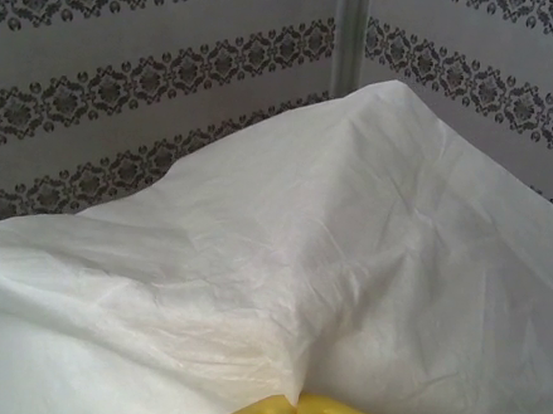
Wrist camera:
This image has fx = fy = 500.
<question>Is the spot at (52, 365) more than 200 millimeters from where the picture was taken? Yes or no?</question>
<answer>No.</answer>
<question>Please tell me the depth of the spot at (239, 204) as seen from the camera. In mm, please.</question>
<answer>130 millimeters.</answer>
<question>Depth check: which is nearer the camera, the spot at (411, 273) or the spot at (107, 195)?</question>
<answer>The spot at (411, 273).</answer>
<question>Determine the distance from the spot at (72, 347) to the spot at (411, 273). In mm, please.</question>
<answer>78 millimeters.</answer>
